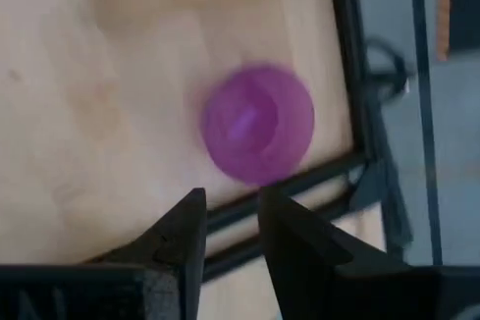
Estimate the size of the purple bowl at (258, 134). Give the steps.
True size ≈ 13.2 cm
Opposite edges: (231, 177), (285, 69)
Apparent size = sqrt((285 - 231)^2 + (177 - 69)^2) = 121 px
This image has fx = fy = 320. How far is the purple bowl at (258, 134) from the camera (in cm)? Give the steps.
Distance = focal length * true size / apparent size = 320 * 13.2 / 121 = 34.9 cm
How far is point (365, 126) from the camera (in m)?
0.383
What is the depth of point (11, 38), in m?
0.264
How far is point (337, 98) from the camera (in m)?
0.375
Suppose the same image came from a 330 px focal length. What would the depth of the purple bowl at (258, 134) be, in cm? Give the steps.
Distance = focal length * true size / apparent size = 330 * 13.2 / 121 = 36.0 cm
